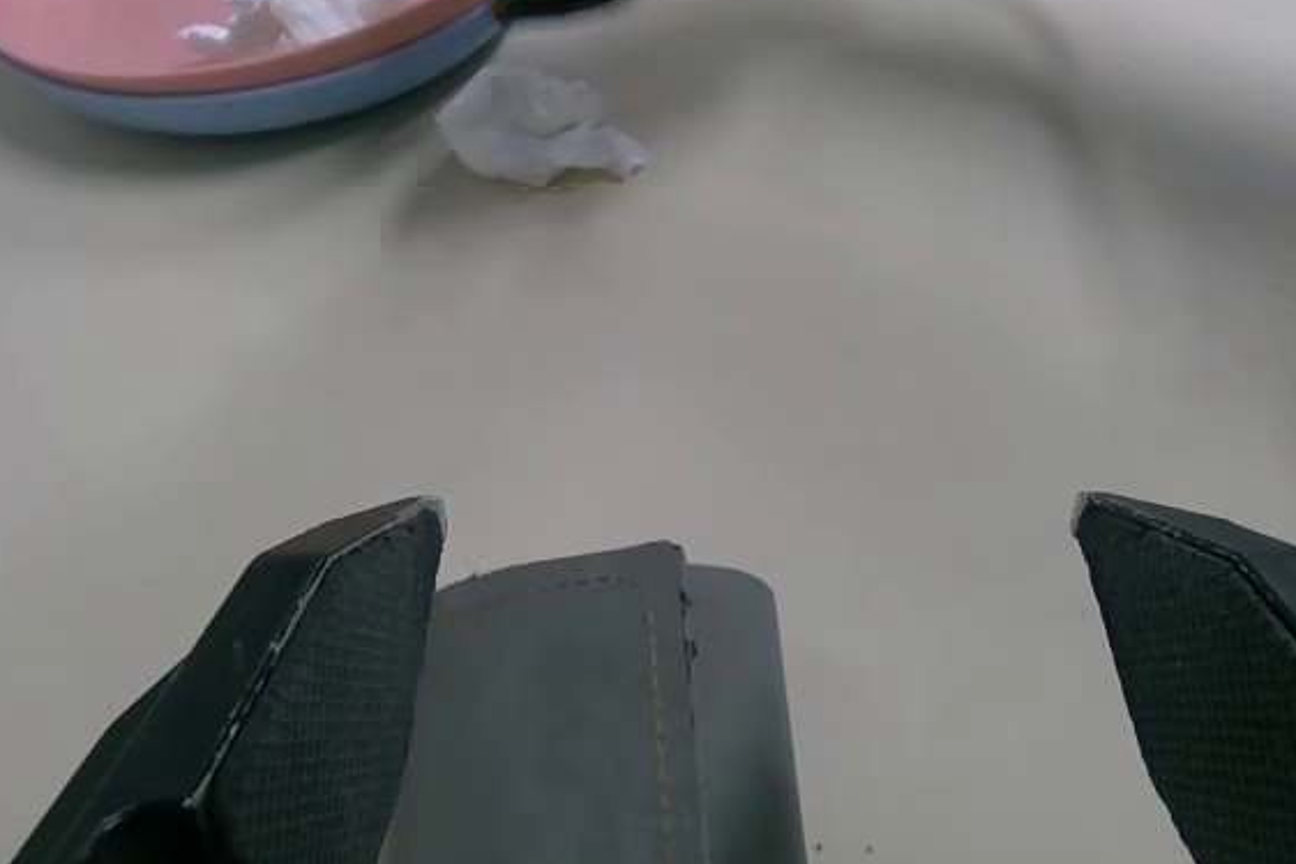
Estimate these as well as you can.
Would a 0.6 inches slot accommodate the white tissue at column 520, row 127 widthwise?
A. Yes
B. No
B
